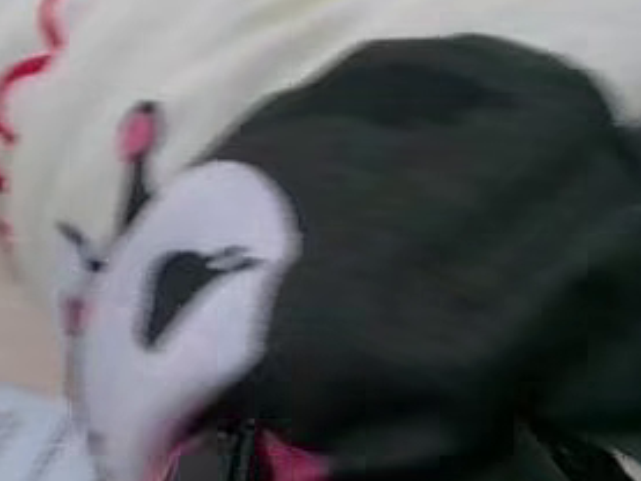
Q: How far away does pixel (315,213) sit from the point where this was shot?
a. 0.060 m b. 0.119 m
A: b. 0.119 m
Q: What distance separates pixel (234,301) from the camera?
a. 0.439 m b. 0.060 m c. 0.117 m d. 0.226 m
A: c. 0.117 m
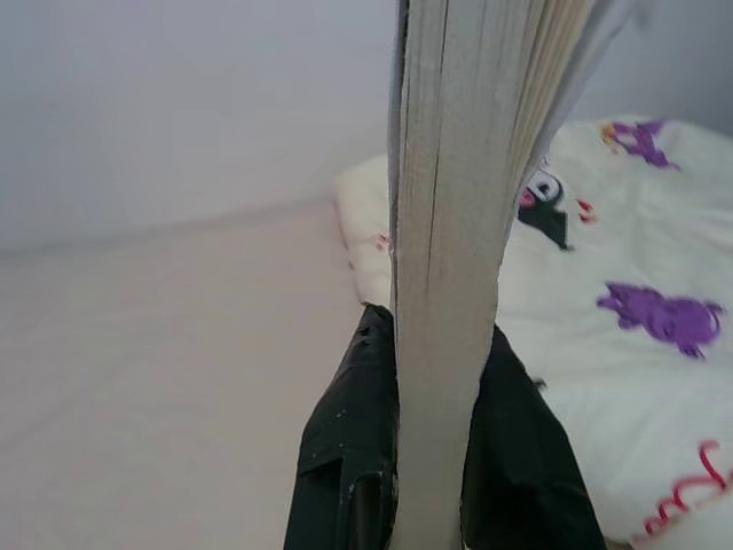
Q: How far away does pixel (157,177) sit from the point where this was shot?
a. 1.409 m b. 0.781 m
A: b. 0.781 m
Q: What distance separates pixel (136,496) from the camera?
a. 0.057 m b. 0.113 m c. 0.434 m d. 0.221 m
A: c. 0.434 m
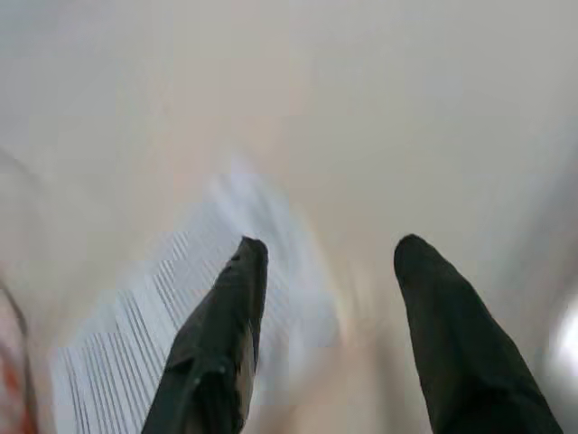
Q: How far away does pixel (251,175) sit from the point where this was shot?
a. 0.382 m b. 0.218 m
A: b. 0.218 m
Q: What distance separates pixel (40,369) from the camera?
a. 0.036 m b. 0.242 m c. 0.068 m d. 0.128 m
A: b. 0.242 m
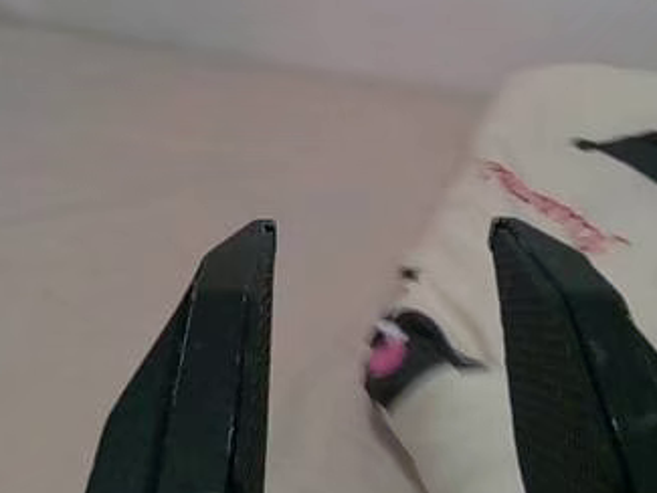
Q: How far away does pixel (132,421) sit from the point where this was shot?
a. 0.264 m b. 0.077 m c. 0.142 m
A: b. 0.077 m
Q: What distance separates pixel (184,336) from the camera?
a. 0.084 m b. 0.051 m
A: a. 0.084 m
